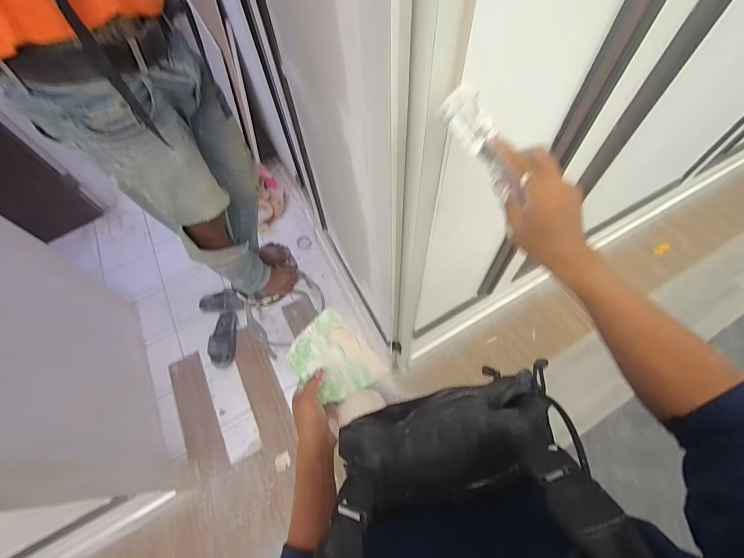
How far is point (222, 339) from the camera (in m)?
1.632
